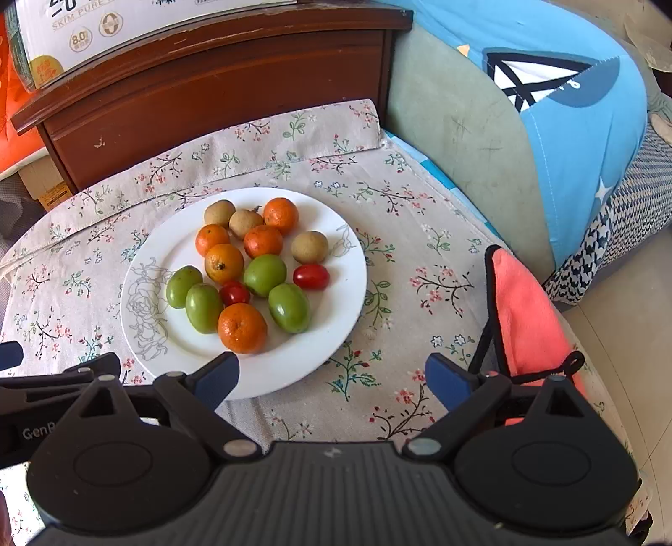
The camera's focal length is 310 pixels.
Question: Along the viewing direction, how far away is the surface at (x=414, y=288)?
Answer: 249 millimeters

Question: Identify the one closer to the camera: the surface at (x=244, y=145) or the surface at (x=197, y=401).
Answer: The surface at (x=197, y=401)

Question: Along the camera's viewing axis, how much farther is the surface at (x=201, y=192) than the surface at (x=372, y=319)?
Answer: 88 millimeters

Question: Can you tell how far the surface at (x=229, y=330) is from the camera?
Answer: 192 millimeters

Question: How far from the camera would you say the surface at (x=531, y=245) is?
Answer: 262 millimeters

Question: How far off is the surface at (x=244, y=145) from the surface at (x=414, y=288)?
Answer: 248 millimeters

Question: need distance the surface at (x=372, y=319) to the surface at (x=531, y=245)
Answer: 180 millimeters

